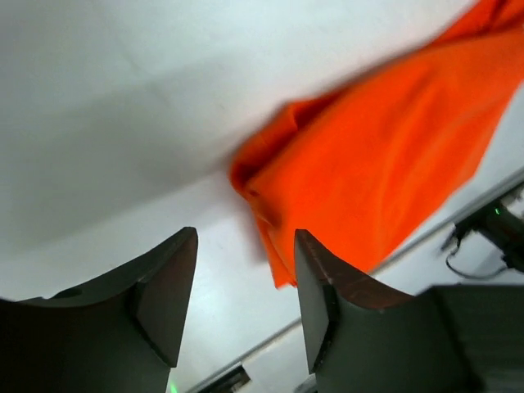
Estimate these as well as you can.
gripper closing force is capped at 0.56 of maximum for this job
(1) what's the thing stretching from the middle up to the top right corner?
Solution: a bright piece of orange-red fabric
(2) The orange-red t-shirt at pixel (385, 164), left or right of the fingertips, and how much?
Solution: Right: 9.4 centimeters.
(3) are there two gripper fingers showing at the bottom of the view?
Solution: yes, two dark gripper fingers are showing at the bottom.
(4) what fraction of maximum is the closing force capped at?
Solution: the closing force is capped at 0.56 of maximum.
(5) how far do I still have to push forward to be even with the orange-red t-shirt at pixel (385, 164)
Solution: 7.8 centimeters.
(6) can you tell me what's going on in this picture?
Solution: a dark two-fingered gripper is positioned over a pale surface near a crumpled piece of orange-red cloth, with some dark items off to the right.
